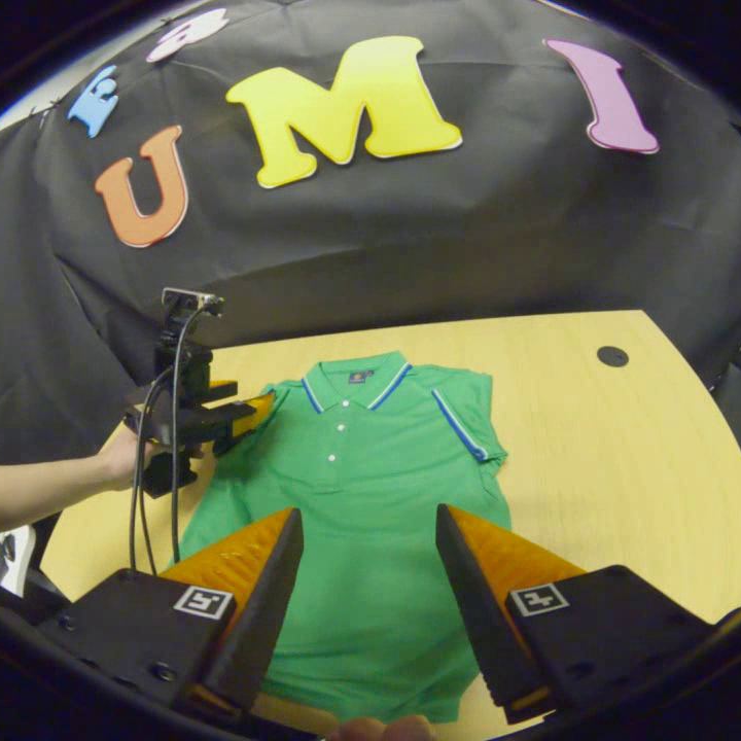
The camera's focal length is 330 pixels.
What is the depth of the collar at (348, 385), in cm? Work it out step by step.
True size ≈ 15.4 cm
Edge pixels: (306, 392), (403, 377)
Size in pixels = sqrt((403 - 306)^2 + (392 - 377)^2) = 98 px
Depth = focal length * true size / size in pixels = 330 * 15.4 / 98 = 51.9 cm
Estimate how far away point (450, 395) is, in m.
0.437
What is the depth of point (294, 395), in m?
0.523
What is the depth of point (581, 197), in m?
0.365
